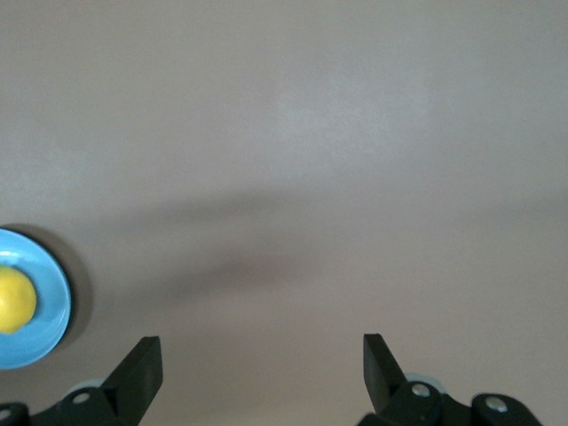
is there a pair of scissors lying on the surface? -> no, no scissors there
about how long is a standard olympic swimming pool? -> 50 metres
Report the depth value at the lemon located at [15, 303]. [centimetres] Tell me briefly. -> Estimated at 43 cm.
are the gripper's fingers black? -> yes, both of the gripper's fingers are black.
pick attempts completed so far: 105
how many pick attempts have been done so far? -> 105 pick attempts have been completed so far.
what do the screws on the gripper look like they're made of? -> metal, by the look of it
